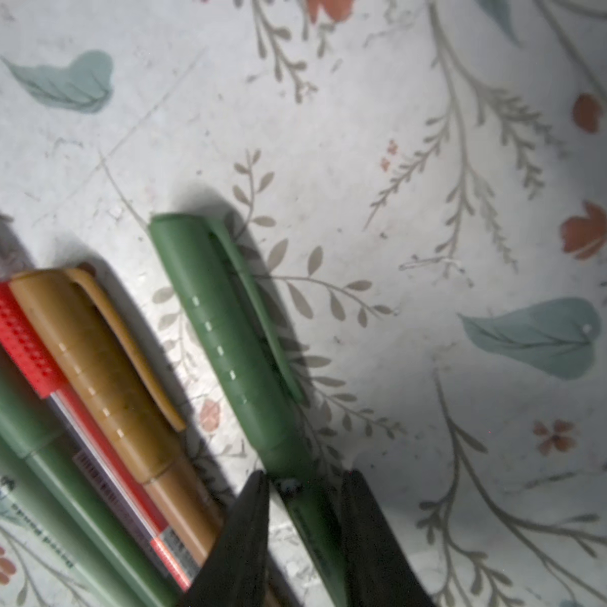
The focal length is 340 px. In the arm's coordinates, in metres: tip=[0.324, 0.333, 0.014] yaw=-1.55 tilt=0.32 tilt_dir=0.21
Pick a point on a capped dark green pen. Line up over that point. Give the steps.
Capped dark green pen: pixel (228, 337)
Going straight down, the gripper lands at: (312, 492)
Gap right in the picture: about -0.020 m
Gap up in the picture: about 0.043 m
Picture right, in the arm's axes = (cos(yaw), sin(yaw)) = (cos(-1.55), sin(-1.55)) = (0.021, -1.000)
Picture up, in the arm's axes = (-sin(yaw), cos(yaw)) = (1.000, 0.021)
Move = gap right * picture right + gap up * picture up = -0.020 * (0.021, -1.000) + 0.043 * (1.000, 0.021) = (0.043, 0.021) m
Goal = tip + move = (0.324, 0.333) + (0.043, 0.021) = (0.367, 0.354) m
Distance to move = sqrt(0.043^2 + 0.021^2) = 0.048 m
Already lined up (within 0.02 m)? 0.048 >= 0.02, so no
